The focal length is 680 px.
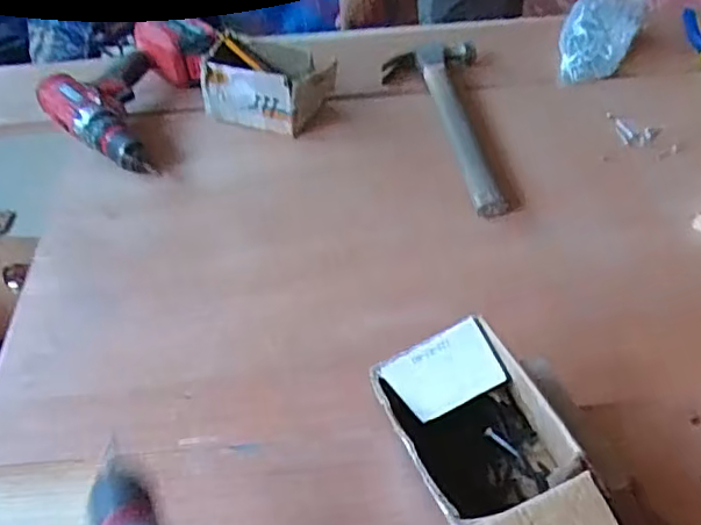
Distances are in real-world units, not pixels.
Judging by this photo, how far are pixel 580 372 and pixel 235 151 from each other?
0.45 meters

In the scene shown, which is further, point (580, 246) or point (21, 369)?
point (580, 246)

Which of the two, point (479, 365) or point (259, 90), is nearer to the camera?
point (479, 365)

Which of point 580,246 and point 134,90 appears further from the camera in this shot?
point 134,90

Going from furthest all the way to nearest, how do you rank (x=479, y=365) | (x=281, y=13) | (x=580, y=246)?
(x=281, y=13), (x=580, y=246), (x=479, y=365)

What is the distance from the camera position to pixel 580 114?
0.83 meters

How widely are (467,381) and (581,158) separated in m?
0.40

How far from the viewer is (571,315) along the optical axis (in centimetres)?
60.4

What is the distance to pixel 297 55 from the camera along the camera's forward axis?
2.588ft

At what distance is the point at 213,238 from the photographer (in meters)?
0.68

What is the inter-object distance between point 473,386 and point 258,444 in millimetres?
181

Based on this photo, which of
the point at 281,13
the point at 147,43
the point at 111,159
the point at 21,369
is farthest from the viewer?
the point at 281,13

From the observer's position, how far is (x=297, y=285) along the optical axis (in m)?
0.64

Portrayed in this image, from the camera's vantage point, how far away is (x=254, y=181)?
2.455 feet

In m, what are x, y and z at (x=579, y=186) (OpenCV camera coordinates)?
(0.244, -0.081, 0.738)

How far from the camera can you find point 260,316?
62.5 centimetres

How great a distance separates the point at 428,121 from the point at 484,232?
0.562ft

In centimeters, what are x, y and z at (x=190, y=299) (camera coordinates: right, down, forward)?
(-15.1, 3.5, 63.5)

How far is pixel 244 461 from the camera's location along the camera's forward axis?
1.739 ft

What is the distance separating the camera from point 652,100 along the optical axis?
2.771 ft

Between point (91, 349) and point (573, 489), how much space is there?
0.41 m

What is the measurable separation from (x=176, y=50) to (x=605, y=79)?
541 millimetres

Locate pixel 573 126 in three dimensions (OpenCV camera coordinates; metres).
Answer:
(0.264, -0.162, 0.817)
